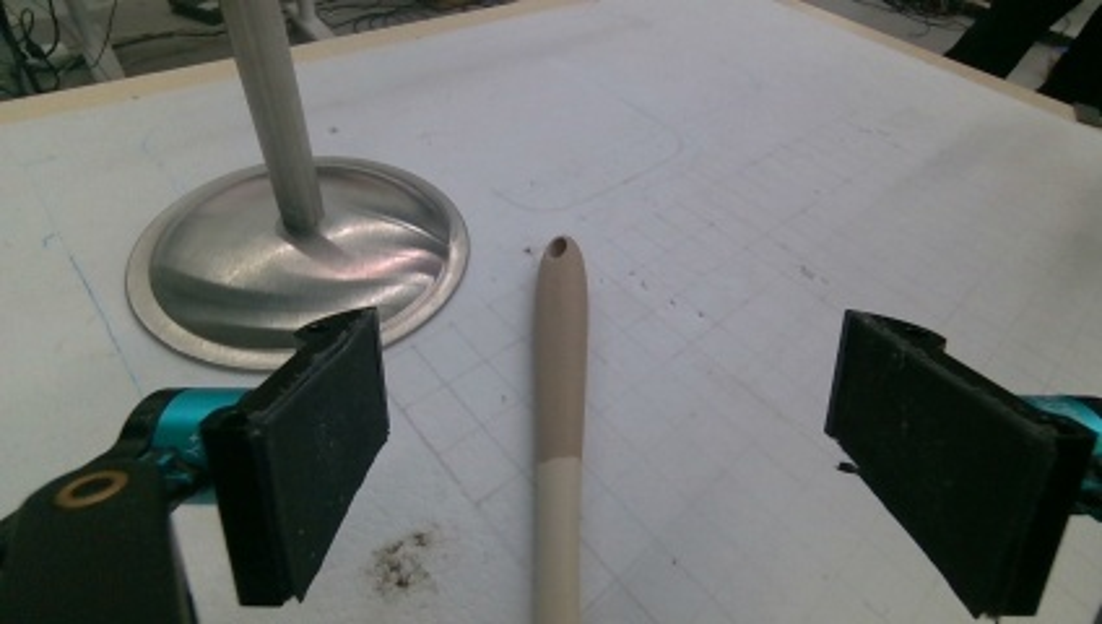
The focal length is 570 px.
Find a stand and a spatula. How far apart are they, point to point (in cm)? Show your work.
Stand: at (300, 256), depth ≈ 24.8 cm
Spatula: at (560, 401), depth ≈ 21.3 cm
Difference in the image plane ≈ 12.8 cm
Depth difference = 24.8 - 21.3 = 3.5 cm
Straight-line distance = √(difference in the image plane² + depth difference²) = √(12.8² + 3.5²) = 13.3 cm
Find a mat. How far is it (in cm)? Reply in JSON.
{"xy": [781, 196], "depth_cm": 34.3}
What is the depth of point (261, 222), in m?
0.257
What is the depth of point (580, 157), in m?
0.348
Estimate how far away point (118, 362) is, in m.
0.213
